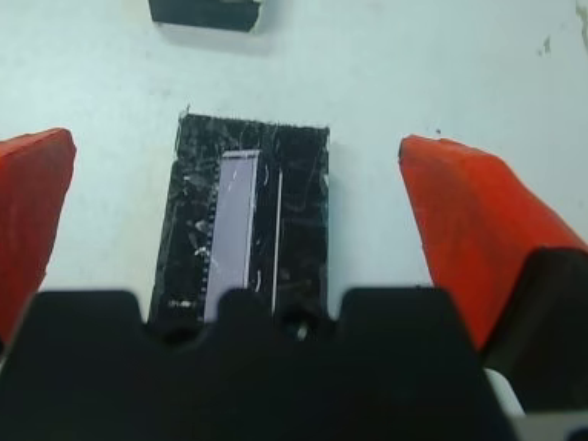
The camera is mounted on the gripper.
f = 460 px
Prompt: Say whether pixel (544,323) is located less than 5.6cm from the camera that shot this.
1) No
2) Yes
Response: 1)

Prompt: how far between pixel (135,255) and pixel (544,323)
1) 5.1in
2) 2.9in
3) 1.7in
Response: 1)

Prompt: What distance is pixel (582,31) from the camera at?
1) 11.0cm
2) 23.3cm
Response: 2)

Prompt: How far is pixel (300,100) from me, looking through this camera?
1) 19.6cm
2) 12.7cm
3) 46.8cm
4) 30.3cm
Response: 1)

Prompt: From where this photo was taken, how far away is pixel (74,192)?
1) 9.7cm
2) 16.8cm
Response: 2)

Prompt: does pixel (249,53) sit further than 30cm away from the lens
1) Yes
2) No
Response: 2)

